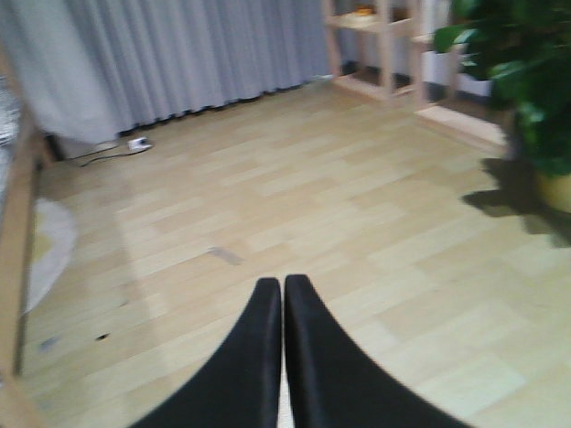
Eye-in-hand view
Q: Which is closer to the camera if you compare the spot at pixel (41, 123) and the spot at pixel (17, 138)? Tell me briefly.
A: It looks like the spot at pixel (17, 138) is nearer.
Q: Does the spot at pixel (318, 272) fall at a range of less than 0.7 m from the camera? (yes/no)
A: No
Q: Would you say the spot at pixel (526, 196) is behind the spot at pixel (196, 400), depth-wise, from the camera's view? (yes/no)
A: Yes
Q: how far the spot at pixel (17, 138) from the spot at pixel (196, 400)
Tell me briefly.
A: It comes to 2.23 m.
Q: If I'm looking through this camera, how far away is the spot at pixel (62, 99)? Tell me briefly.
A: Close to 2.62 m.
Q: Tell me the distance between the spot at pixel (176, 160) and the spot at pixel (62, 99). Tell me briefly.
A: Somewhere around 0.76 m.
Q: Distance of the spot at pixel (318, 272) relative to the spot at pixel (526, 196)? Tell me briefly.
A: About 0.93 m apart.
Q: From where this photo was taken, how far away is the spot at pixel (176, 160)? Tell me briefly.
A: It's 2.57 m away.
